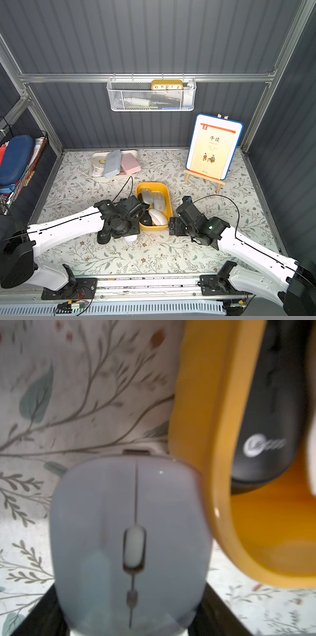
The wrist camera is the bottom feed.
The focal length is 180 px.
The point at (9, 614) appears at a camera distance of 126 mm.
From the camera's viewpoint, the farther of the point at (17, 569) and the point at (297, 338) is the point at (17, 569).
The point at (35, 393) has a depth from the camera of 86 mm.
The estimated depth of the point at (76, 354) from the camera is 87 mm.
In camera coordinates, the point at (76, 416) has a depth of 96 mm.
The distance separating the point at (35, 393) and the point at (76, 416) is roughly 24 mm.
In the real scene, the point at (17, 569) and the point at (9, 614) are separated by 47 mm, point to point.
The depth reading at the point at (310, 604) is 219 mm.
